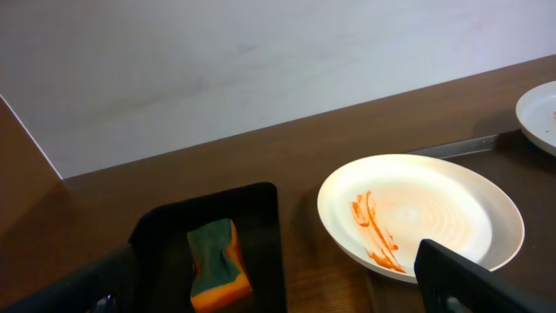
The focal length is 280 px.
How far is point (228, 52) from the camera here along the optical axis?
21.34 inches

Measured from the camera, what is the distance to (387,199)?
32.8 centimetres

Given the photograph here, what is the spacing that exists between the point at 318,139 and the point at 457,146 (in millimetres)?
219

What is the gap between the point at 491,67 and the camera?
0.584 meters

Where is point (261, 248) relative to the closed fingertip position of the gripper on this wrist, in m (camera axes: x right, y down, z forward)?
(-0.019, 0.072, 0.234)

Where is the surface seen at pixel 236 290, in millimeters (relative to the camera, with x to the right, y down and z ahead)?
(-40, 128, 270)

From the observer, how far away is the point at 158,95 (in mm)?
576

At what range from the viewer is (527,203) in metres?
0.288

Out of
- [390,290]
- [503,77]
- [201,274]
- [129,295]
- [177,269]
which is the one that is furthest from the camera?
[503,77]

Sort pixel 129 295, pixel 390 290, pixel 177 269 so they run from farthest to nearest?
pixel 177 269 → pixel 390 290 → pixel 129 295

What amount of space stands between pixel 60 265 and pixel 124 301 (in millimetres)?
424

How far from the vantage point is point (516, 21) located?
541 mm

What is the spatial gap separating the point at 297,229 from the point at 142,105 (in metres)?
0.438

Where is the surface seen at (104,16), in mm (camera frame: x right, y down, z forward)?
(-312, -252, 501)

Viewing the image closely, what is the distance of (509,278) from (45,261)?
57.4cm

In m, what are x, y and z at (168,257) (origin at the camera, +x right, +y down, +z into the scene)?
(-0.140, 0.127, 0.355)

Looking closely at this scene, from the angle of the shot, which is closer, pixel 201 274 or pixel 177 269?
pixel 201 274

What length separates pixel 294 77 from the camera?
0.574 metres

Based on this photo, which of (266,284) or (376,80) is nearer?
(266,284)

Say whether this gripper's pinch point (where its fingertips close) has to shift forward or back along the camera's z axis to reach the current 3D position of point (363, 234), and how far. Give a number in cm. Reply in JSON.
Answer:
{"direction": "forward", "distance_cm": 19.5}

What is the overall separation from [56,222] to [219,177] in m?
0.309

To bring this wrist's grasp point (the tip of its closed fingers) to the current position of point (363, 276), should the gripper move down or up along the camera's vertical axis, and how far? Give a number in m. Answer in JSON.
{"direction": "down", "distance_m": 0.080}

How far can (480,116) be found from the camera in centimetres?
44.5

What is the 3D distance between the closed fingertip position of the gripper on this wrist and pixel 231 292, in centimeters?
20.2

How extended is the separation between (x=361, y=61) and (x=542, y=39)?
36.5 centimetres

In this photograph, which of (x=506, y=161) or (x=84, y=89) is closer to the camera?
(x=506, y=161)

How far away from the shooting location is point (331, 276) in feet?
0.911
